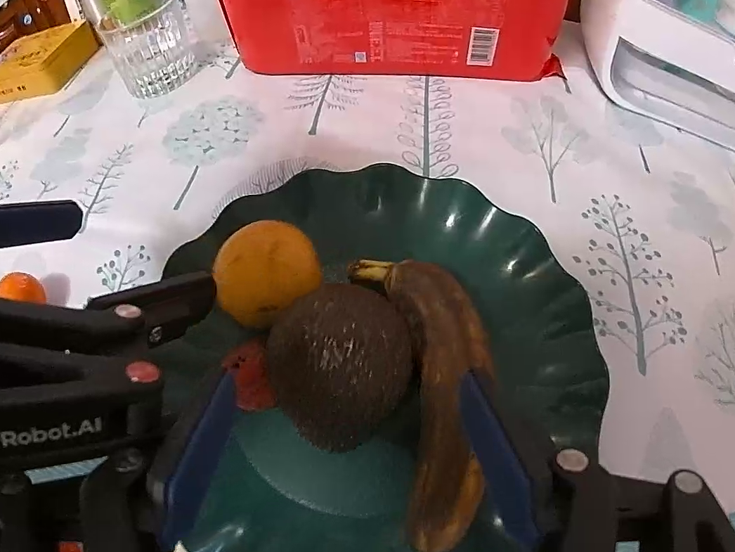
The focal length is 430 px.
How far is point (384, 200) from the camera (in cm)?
24.9
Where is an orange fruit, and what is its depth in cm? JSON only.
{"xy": [266, 264], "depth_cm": 19.4}
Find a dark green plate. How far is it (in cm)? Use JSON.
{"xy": [297, 528], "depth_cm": 17.0}
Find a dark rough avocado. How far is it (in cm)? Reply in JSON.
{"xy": [340, 350], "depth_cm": 16.5}
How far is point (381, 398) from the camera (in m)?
0.17
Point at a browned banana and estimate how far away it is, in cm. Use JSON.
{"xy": [445, 328], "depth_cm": 18.4}
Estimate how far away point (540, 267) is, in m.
0.21
